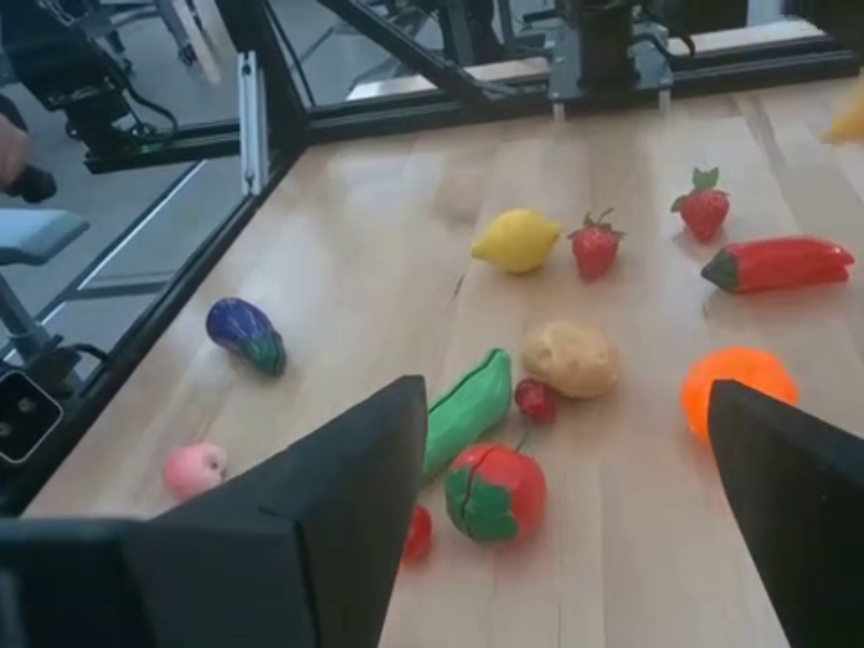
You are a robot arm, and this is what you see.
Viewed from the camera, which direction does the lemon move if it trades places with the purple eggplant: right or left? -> Left.
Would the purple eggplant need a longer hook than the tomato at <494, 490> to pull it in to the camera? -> Yes.
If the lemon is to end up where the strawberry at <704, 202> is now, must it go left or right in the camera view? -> Right.
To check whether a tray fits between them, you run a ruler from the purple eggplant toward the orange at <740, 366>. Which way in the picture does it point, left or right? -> Right.
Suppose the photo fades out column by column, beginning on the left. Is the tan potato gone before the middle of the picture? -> No.
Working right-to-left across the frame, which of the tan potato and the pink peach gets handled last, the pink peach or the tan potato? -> The pink peach.
